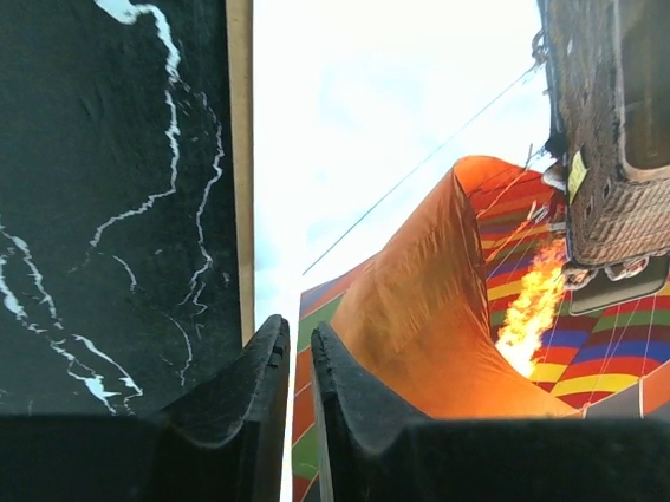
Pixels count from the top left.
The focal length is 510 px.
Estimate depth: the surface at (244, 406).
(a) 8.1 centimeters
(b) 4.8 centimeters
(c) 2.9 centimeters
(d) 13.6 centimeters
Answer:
a
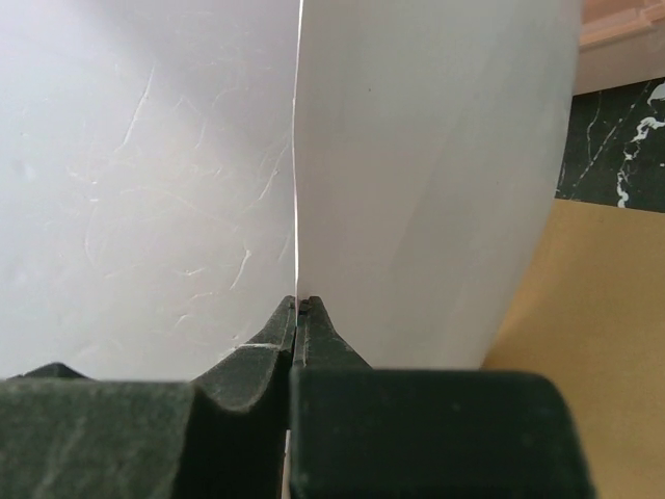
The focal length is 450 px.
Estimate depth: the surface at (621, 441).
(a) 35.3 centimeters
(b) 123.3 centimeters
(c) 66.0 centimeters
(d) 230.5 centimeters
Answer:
a
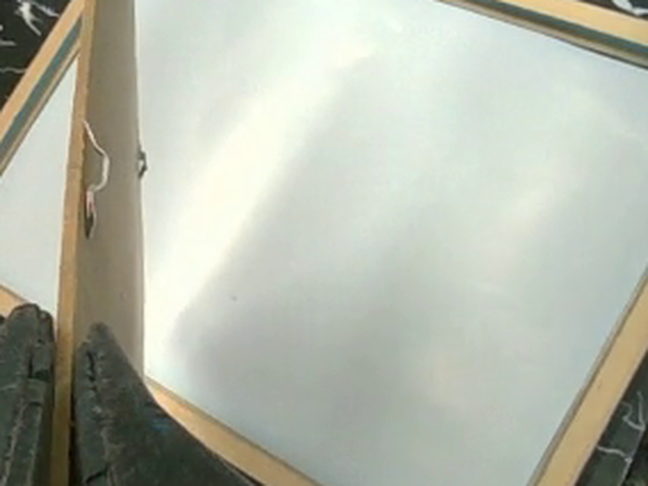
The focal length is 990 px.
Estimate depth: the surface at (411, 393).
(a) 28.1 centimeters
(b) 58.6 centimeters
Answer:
b
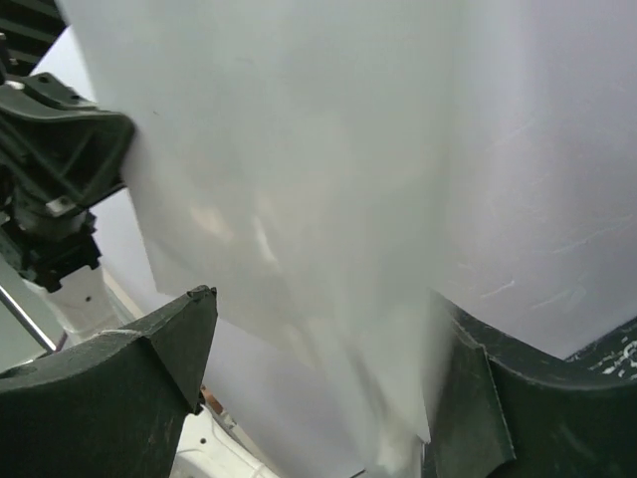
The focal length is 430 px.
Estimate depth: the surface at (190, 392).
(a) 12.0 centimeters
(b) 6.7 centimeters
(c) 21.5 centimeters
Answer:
a
